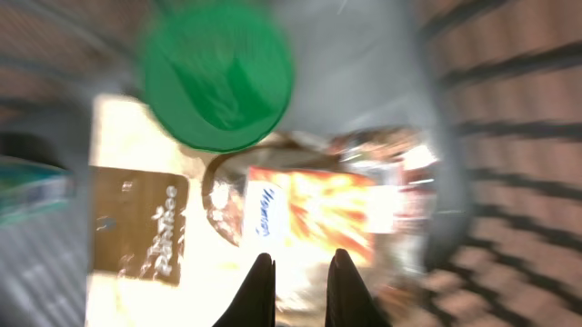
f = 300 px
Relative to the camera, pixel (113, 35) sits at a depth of 17.1 centimetres.
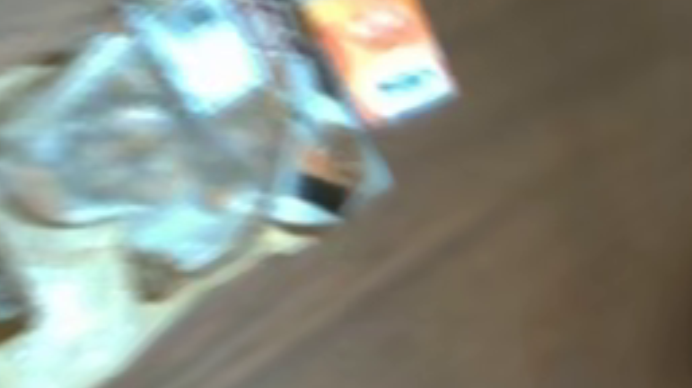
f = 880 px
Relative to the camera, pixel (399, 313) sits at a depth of 44.6 centimetres.
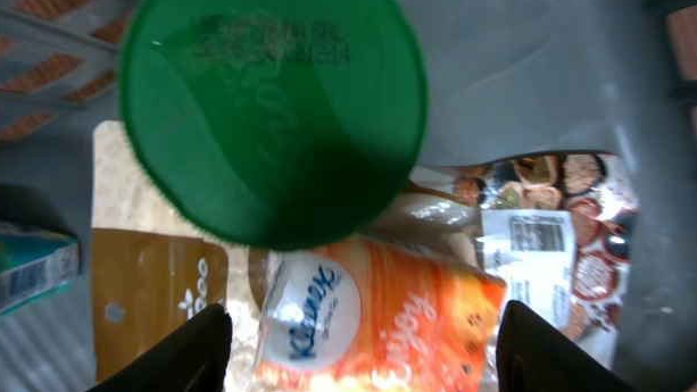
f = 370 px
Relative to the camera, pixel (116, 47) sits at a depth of 12.1 centimetres.
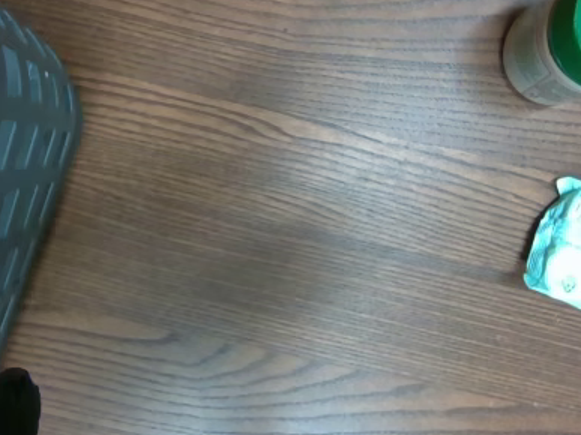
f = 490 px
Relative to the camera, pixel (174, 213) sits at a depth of 33.3 centimetres.
